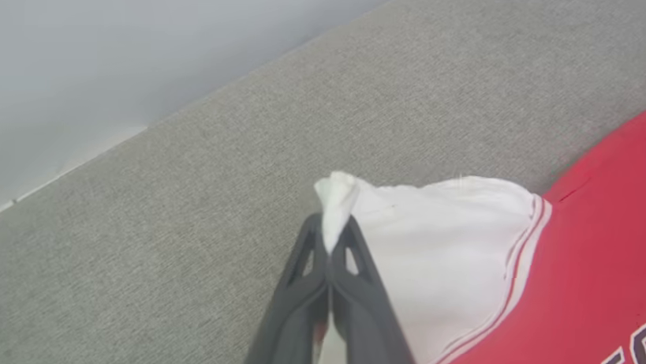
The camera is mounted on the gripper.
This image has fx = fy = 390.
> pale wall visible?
Yes.
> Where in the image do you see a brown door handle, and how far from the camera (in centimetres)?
No brown door handle visible.
